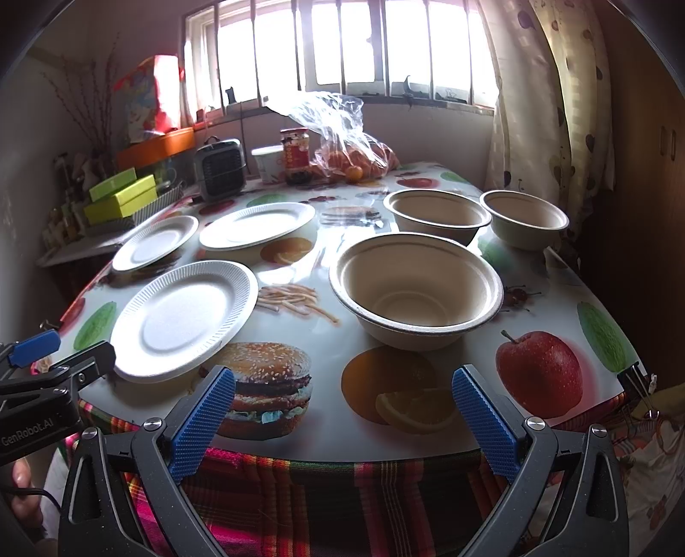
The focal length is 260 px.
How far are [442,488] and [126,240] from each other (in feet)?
2.364

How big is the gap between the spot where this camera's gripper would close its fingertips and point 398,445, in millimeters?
61

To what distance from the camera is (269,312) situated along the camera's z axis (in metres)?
0.229

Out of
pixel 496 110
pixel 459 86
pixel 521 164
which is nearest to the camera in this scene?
pixel 521 164

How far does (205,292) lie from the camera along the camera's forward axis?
0.845 feet

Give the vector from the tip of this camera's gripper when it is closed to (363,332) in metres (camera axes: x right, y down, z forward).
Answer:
(0.016, -0.004, 0.076)

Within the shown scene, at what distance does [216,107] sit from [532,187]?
101.5 cm

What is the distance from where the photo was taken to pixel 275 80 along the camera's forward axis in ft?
2.096

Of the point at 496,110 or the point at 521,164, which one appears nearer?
the point at 521,164

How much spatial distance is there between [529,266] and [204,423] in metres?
0.336

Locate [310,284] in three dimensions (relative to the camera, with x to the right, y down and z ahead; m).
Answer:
(-0.031, -0.007, 0.259)

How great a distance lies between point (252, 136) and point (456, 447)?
943 millimetres

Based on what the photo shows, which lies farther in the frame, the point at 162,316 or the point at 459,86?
the point at 459,86

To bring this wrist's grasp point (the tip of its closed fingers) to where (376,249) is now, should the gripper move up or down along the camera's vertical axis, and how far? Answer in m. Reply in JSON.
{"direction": "up", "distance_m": 0.074}

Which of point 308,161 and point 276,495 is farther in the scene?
point 308,161

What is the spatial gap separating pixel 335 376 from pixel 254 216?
0.336 m

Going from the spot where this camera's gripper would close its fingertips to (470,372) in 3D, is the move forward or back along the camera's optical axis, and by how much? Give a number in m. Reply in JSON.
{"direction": "back", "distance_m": 0.034}

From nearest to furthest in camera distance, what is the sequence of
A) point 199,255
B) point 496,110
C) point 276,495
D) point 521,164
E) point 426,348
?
point 276,495 < point 426,348 < point 199,255 < point 521,164 < point 496,110

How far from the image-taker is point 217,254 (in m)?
0.325

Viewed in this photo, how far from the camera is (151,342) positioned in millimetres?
201

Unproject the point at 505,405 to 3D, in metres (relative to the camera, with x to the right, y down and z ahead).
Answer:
(0.057, 0.039, 0.072)

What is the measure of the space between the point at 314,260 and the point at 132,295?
25.0 centimetres

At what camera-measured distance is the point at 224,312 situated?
22.8 cm

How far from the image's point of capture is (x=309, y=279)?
0.266 meters

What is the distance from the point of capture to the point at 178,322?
0.726ft

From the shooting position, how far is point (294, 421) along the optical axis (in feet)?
0.482

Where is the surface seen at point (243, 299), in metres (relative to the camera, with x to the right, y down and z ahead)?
(-0.089, 0.007, 0.229)
